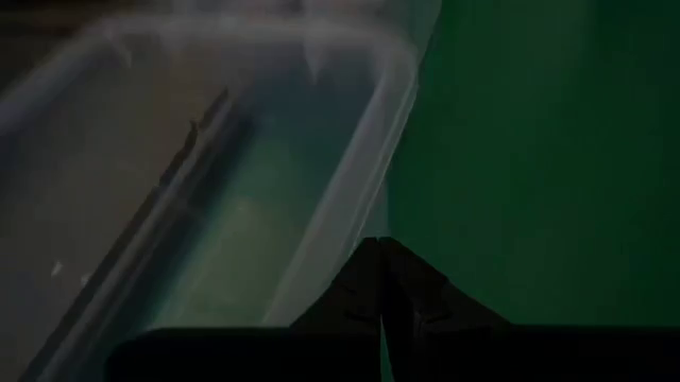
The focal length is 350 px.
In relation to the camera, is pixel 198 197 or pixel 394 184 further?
pixel 198 197

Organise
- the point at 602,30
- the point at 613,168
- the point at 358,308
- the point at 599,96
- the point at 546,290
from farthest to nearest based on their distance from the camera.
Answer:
the point at 602,30
the point at 599,96
the point at 613,168
the point at 546,290
the point at 358,308

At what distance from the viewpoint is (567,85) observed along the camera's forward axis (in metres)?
0.282

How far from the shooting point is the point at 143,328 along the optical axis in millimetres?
249

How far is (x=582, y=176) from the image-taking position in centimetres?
23.9

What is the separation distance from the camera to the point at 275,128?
333 millimetres

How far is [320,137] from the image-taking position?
1.028 feet

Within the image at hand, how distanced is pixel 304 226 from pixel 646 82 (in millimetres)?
291

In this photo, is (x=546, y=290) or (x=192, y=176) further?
(x=192, y=176)

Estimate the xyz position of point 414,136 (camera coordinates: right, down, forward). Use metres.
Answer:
(0.061, -0.049, 0.289)

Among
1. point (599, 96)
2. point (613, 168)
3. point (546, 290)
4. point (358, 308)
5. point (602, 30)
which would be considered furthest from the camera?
point (602, 30)

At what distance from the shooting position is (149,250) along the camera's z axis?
0.285m

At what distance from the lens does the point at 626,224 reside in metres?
0.216

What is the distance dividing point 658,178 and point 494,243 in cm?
11.7

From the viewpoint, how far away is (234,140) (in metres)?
0.334

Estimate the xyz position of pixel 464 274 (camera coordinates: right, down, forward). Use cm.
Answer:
(7.9, 5.2, 22.2)

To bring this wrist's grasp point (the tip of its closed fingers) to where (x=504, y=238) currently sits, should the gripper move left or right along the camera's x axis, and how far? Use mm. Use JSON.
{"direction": "right", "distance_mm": 98}

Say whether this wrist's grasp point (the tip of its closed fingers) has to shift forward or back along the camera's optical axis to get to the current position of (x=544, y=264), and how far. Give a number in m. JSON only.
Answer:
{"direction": "forward", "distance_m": 0.105}

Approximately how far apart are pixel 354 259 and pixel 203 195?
25.3cm

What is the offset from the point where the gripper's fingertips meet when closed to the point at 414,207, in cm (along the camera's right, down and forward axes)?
(4.3, -0.9, 14.5)

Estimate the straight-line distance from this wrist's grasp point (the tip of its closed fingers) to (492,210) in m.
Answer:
0.162

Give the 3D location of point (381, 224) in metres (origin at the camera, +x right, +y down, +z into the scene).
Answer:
(0.029, 0.022, 0.253)

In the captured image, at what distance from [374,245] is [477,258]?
15.4cm

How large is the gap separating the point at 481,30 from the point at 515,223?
213mm

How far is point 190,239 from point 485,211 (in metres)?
0.231

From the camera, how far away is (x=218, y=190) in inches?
12.03

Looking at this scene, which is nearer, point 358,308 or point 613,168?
point 358,308
